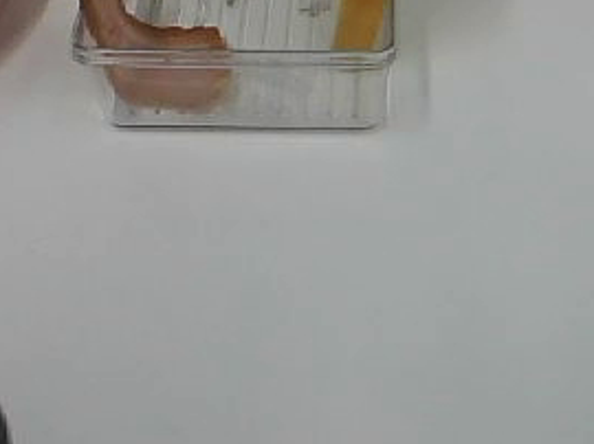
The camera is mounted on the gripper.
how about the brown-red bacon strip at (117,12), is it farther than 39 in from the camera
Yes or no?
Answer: No
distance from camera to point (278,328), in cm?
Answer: 41.4 cm
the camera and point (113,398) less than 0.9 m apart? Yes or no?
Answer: Yes
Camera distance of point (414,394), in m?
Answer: 0.394 m
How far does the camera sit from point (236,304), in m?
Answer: 0.422 m
